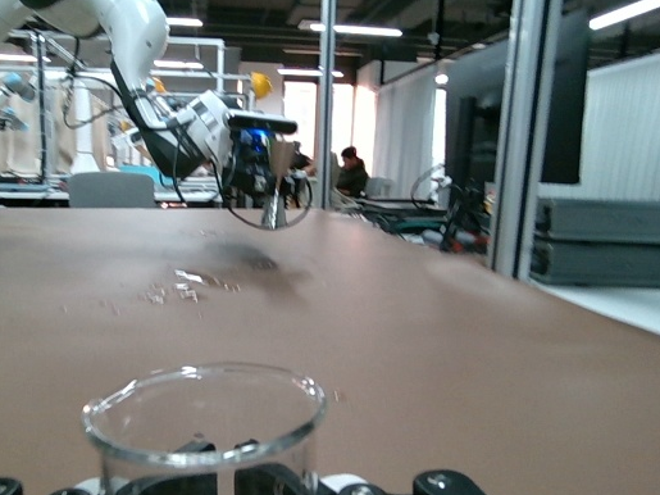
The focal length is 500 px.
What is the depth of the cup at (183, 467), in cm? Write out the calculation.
Physical size ≈ 4.4 cm
Endpoints: (101, 467), (312, 467)
Size in pixels = 312 - 101 = 211 px
Distance from the camera = focal length · physical size / size in pixels = 500 · 4.4 / 211 = 10.4 cm
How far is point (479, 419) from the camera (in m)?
0.299
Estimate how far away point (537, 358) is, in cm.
39.7
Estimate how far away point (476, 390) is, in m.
0.339
